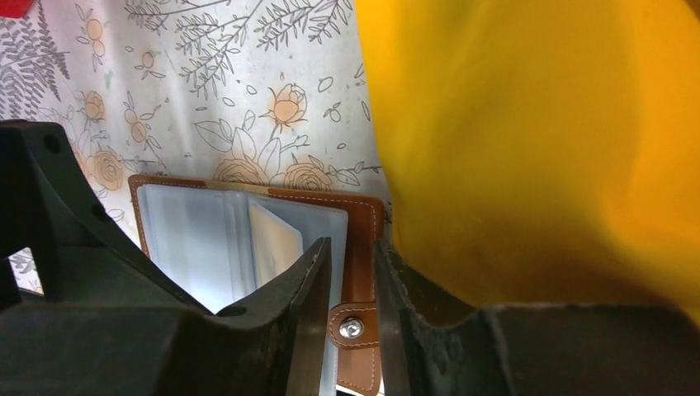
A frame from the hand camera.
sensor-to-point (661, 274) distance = 105 millimetres.
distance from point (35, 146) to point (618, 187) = 204 millimetres.
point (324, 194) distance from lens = 166 millimetres.
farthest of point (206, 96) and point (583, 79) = Point (206, 96).
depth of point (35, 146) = 133 millimetres.
